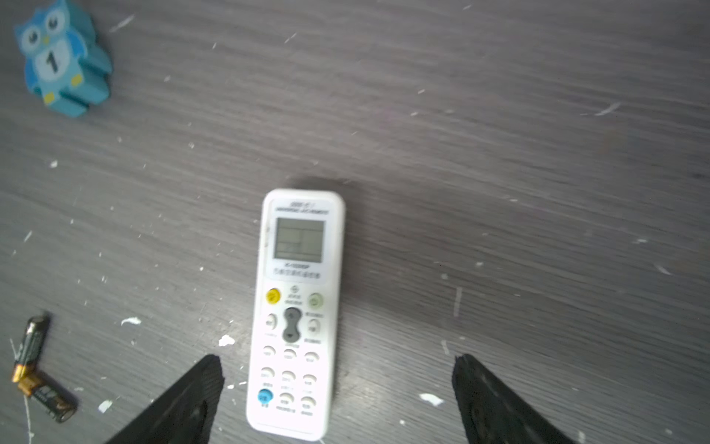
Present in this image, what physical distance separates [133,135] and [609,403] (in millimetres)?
347

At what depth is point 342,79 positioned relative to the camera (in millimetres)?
169

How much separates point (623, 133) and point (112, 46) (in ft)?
1.16

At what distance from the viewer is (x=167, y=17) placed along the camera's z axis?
0.18 meters

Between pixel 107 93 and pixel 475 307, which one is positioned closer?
pixel 475 307

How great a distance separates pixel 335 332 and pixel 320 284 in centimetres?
2.7

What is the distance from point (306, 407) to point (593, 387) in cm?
16.2

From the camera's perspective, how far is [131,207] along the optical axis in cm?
17.5

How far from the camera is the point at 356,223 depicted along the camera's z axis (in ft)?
0.54

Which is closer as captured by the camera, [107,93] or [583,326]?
[583,326]

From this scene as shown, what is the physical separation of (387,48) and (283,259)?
0.478 feet

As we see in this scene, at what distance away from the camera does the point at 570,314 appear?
15.1 centimetres

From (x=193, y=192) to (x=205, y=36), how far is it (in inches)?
4.32

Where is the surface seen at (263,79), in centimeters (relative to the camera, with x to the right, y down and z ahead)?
(-6.6, -9.4, 17.3)

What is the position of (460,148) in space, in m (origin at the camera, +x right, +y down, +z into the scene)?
(0.065, -0.043, 0.161)

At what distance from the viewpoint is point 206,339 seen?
166 mm

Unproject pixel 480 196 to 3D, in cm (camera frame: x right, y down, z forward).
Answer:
(7.6, -1.5, 15.9)

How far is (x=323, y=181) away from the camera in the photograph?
0.17m

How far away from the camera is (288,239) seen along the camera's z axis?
5.69 inches

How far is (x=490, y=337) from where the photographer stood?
6.03 inches

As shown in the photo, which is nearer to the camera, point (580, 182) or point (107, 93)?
point (580, 182)
